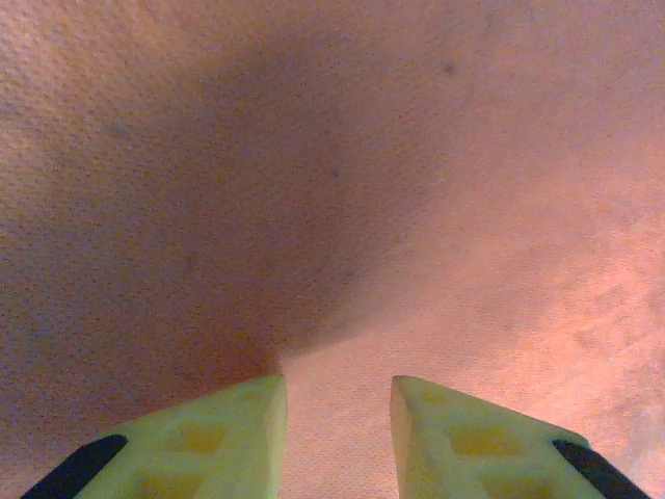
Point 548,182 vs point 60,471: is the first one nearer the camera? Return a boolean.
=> false
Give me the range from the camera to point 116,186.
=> around 7.6 cm
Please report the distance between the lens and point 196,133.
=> around 7.7 cm
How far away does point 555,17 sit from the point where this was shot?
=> around 9.2 cm
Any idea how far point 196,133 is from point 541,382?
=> around 14.1 cm
